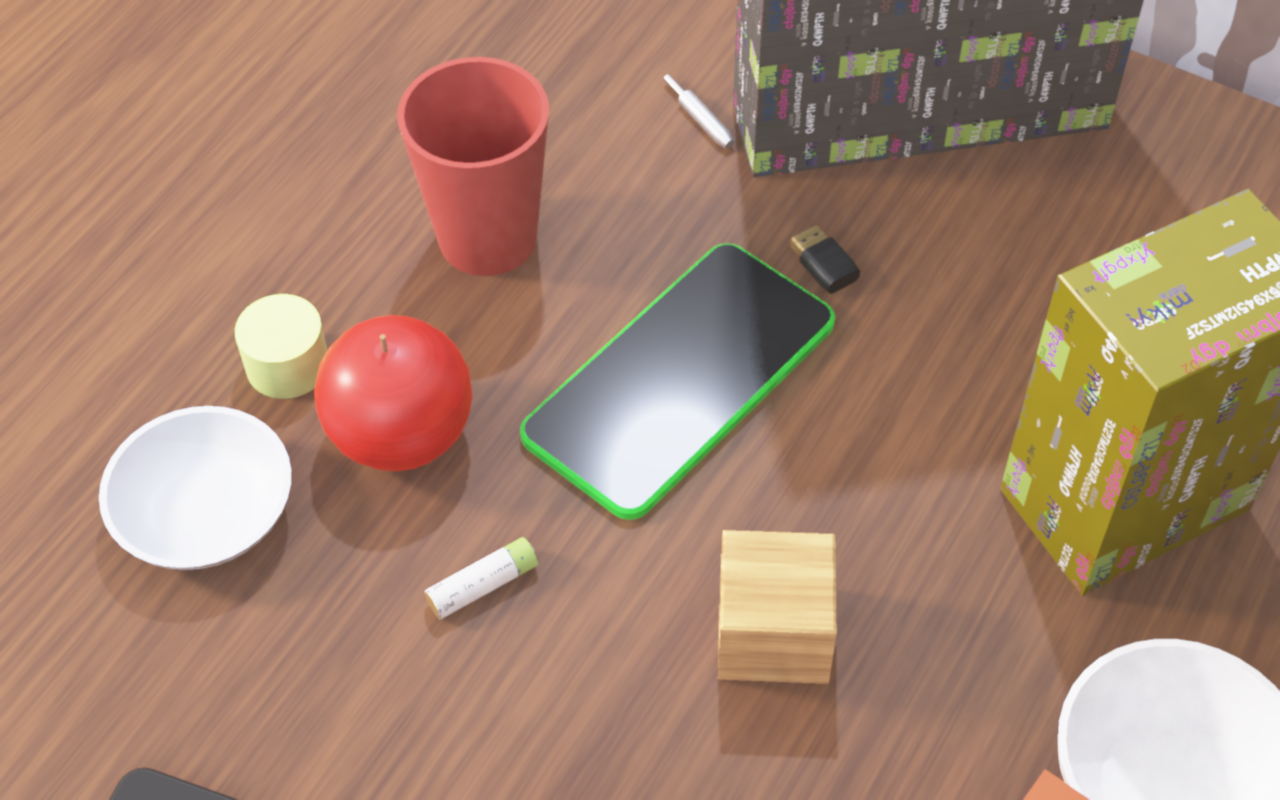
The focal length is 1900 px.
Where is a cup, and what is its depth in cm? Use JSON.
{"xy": [475, 129], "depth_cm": 93.6}
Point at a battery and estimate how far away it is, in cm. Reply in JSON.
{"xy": [481, 578], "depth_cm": 83.3}
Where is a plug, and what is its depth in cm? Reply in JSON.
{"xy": [702, 114], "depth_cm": 99.7}
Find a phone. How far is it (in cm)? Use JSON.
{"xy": [676, 380], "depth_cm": 89.9}
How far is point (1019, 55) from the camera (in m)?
0.941
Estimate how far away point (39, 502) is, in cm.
87.4
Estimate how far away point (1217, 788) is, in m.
0.783
